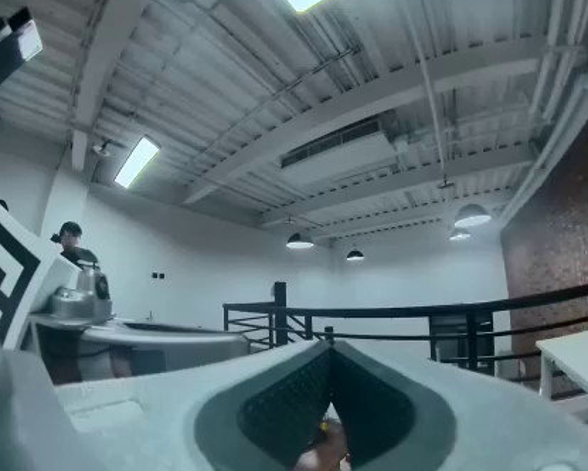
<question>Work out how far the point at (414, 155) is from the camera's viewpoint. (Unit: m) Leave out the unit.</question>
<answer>2.736</answer>
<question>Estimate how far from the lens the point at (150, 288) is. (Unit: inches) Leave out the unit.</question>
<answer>126.9</answer>
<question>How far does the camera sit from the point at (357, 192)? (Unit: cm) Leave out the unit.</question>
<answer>364.1</answer>
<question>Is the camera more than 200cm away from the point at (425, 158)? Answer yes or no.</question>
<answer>Yes</answer>
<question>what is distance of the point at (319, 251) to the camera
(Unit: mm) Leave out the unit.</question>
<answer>5629</answer>
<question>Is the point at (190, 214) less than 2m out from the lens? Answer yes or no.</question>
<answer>No</answer>
